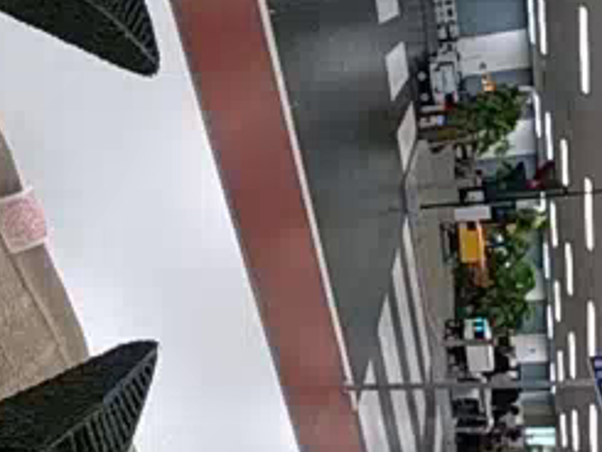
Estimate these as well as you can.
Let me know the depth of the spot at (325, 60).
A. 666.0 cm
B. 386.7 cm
B

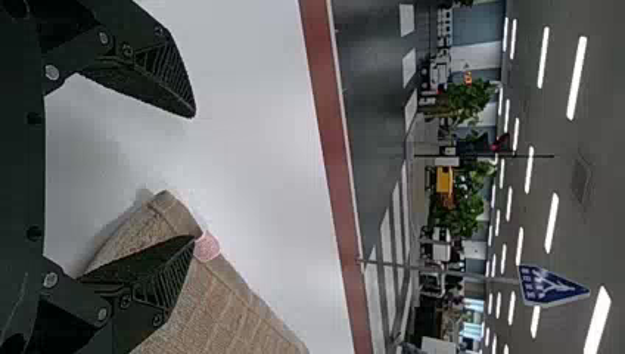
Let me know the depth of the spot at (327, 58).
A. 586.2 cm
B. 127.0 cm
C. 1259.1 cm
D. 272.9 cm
D

